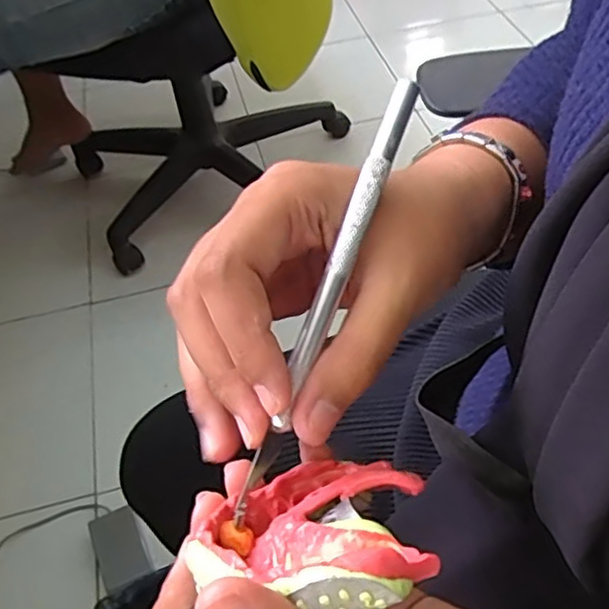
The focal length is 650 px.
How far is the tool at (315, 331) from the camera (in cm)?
19.8
